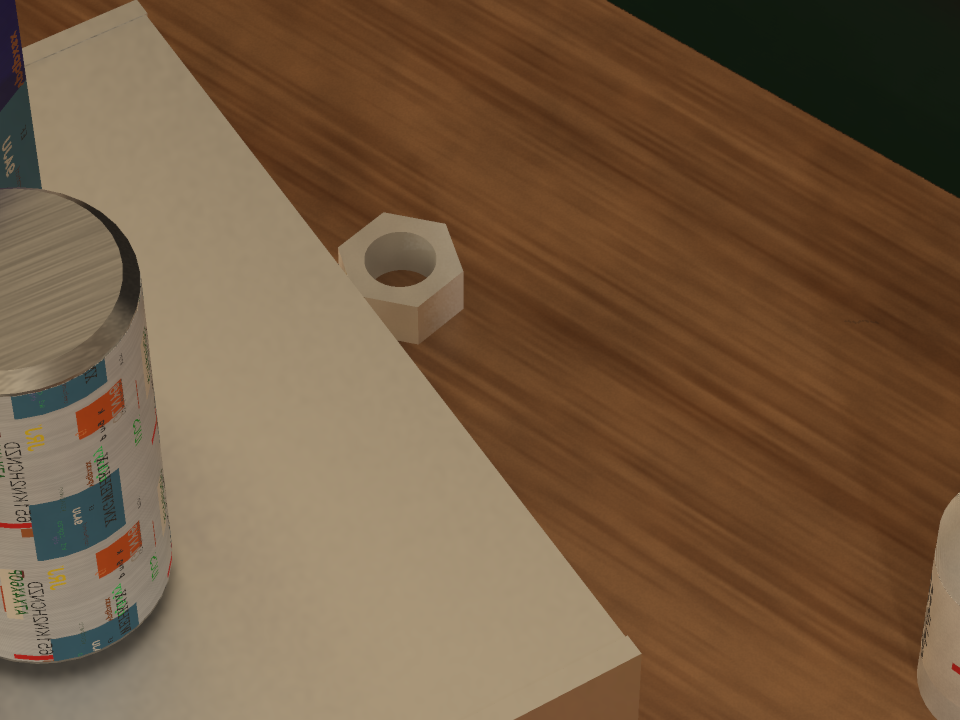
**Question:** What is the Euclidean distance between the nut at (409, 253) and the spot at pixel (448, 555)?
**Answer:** 0.31 m

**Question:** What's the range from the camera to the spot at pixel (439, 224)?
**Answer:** 1.30 m

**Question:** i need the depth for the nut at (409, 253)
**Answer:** 1.30 m

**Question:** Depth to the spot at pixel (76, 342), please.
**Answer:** 0.90 m

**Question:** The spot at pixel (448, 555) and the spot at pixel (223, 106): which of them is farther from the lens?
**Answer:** the spot at pixel (223, 106)

